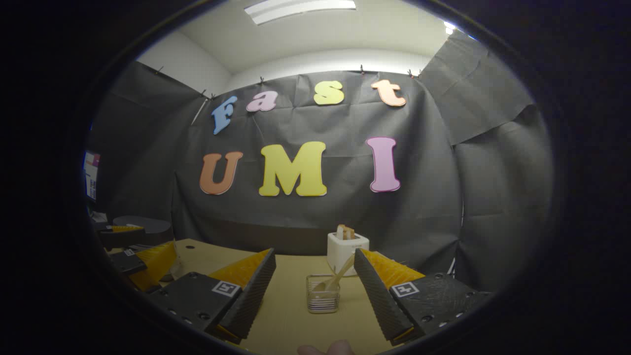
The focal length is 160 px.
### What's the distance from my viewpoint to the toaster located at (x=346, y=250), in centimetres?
approx. 48.7 centimeters

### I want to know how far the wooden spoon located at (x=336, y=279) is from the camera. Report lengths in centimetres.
approx. 29.2 centimeters

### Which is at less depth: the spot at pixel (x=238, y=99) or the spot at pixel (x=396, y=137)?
the spot at pixel (x=396, y=137)

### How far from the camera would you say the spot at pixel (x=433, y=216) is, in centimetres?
approx. 64.2 centimeters

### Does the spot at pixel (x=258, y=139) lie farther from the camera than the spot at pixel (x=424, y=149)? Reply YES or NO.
YES

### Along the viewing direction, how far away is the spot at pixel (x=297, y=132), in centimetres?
approx. 83.1 centimeters

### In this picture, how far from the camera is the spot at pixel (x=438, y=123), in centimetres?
approx. 66.9 centimeters

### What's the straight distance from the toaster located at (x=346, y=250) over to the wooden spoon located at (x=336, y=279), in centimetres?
approx. 20.4 centimeters

